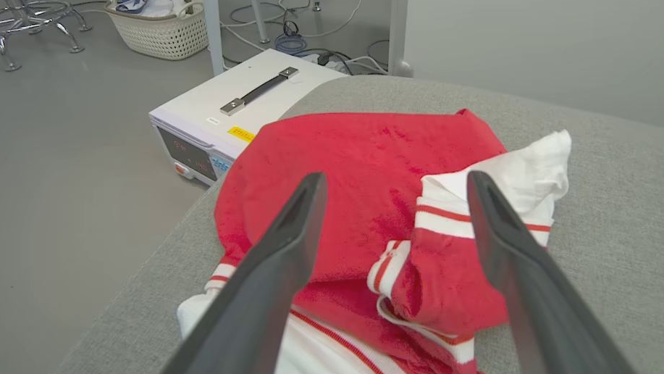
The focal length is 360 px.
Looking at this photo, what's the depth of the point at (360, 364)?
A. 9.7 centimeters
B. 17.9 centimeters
B.
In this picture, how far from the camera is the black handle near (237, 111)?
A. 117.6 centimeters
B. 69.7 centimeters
B.
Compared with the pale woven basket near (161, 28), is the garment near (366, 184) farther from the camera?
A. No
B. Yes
A.
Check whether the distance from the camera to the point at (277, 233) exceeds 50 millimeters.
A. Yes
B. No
A.
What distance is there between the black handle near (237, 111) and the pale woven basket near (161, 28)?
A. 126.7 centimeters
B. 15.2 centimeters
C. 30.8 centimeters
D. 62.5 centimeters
D.
